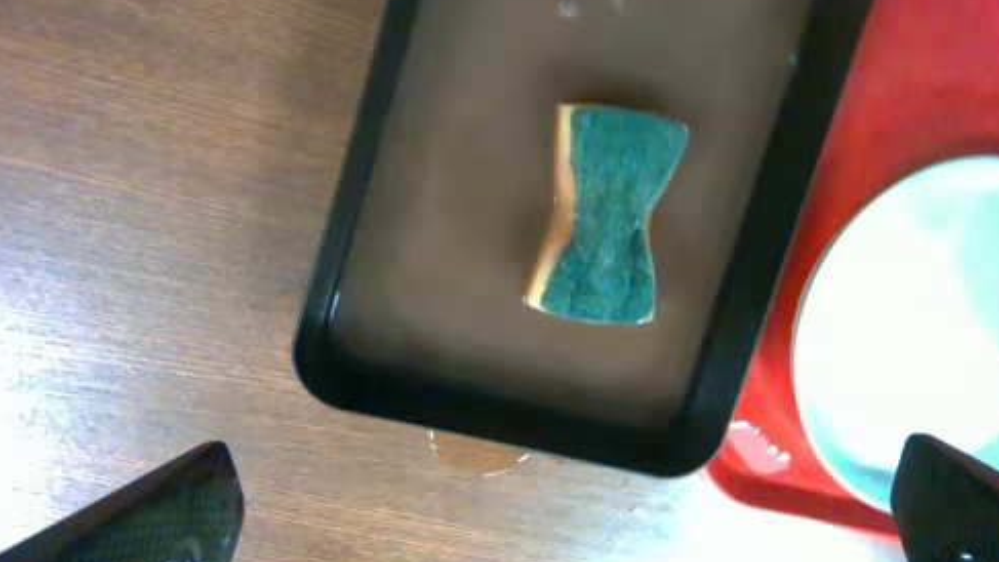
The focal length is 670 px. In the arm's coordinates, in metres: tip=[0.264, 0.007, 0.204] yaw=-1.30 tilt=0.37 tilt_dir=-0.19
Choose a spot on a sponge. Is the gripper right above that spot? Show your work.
Sponge: at (622, 146)
Spot straight below the gripper: (493, 256)
Offset right in the picture: about 0.052 m
Offset up in the picture: about 0.050 m
Picture right, in the arm's axes = (cos(yaw), sin(yaw)) = (cos(-1.30), sin(-1.30)) = (0.267, -0.964)
Picture up, in the arm's axes = (-sin(yaw), cos(yaw)) = (0.964, 0.267)
Move = offset right * picture right + offset up * picture up = 0.052 * (0.267, -0.964) + 0.050 * (0.964, 0.267) = (0.062, -0.037) m
New position = tip + move = (0.264, 0.007) + (0.062, -0.037) = (0.326, -0.030) m
Length of the move = sqrt(0.062^2 + (-0.037)^2) = 0.072 m
Lined up (within 0.02 m)? 0.072 >= 0.02, so no
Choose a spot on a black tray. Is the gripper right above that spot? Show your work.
Black tray: at (659, 444)
Spot straight below the gripper: (493, 256)
Offset right in the picture: about 0.080 m
Offset up in the picture: about -0.094 m
Picture right, in the arm's axes = (cos(yaw), sin(yaw)) = (cos(-1.30), sin(-1.30)) = (0.267, -0.964)
Picture up, in the arm's axes = (-sin(yaw), cos(yaw)) = (0.964, 0.267)
Move = offset right * picture right + offset up * picture up = 0.080 * (0.267, -0.964) + (-0.094) * (0.964, 0.267) = (-0.069, -0.102) m
New position = tip + move = (0.264, 0.007) + (-0.069, -0.102) = (0.195, -0.095) m
Length of the move = sqrt((-0.069)^2 + (-0.102)^2) = 0.123 m
Lined up (within 0.02 m)? 0.123 >= 0.02, so no
